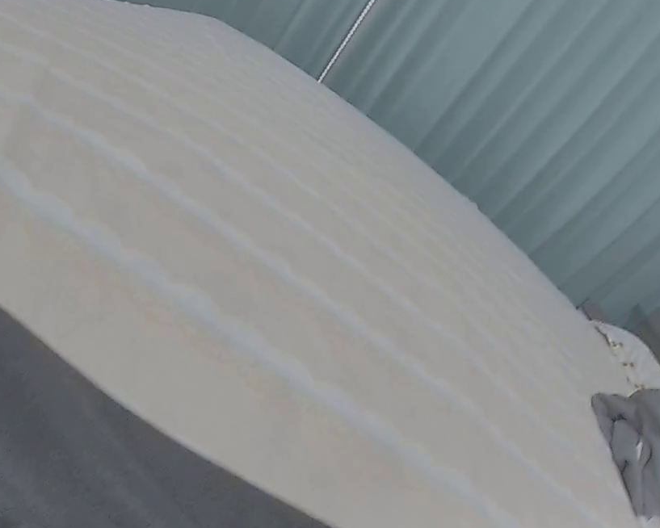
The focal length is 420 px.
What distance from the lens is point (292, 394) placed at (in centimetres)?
18.8

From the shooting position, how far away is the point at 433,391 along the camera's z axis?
277 mm

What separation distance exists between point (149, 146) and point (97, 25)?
347 millimetres

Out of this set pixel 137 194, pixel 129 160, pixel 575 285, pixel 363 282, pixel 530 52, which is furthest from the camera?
pixel 575 285

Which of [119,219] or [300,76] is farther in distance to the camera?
[300,76]

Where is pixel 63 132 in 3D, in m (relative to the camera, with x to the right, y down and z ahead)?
(-0.160, -0.093, 0.233)

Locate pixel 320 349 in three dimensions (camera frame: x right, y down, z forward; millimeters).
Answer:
(-5, 46, 228)

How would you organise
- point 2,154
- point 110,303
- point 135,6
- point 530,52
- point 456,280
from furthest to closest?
1. point 530,52
2. point 135,6
3. point 456,280
4. point 2,154
5. point 110,303

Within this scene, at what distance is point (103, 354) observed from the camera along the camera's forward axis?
0.451ft

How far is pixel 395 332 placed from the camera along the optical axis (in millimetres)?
301

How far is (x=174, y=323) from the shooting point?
6.82 inches

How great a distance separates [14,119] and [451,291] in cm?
41.7

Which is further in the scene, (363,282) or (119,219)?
(363,282)

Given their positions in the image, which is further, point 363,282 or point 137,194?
point 363,282

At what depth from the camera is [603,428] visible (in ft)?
1.80

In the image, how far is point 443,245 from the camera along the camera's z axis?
1.923ft

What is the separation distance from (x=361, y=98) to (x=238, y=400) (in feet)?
4.75

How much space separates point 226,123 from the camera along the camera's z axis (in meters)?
0.42

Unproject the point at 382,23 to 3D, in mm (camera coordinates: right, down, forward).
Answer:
(196, -786, 1361)

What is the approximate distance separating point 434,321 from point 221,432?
254 millimetres

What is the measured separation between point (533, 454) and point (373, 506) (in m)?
0.22

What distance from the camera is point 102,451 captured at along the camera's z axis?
0.346 feet

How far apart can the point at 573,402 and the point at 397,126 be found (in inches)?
45.33
